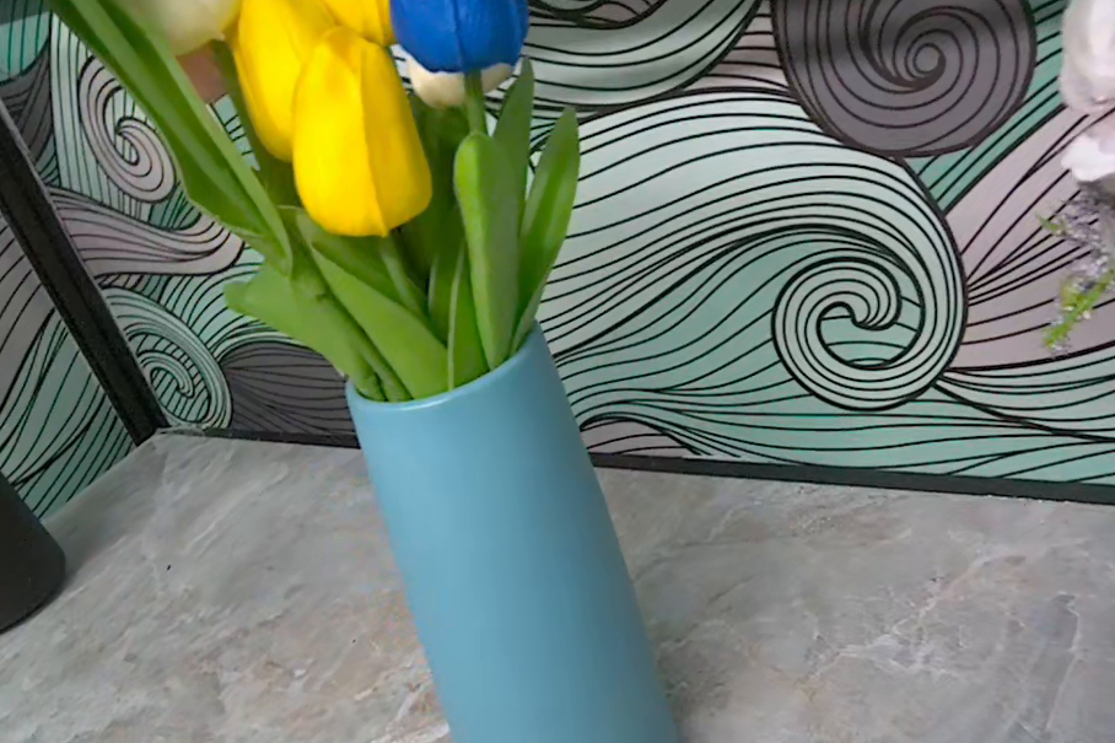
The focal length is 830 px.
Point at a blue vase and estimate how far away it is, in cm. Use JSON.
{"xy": [512, 618], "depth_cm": 29.0}
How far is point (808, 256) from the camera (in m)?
0.510
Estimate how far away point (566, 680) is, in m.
0.304
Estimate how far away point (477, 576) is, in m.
0.286
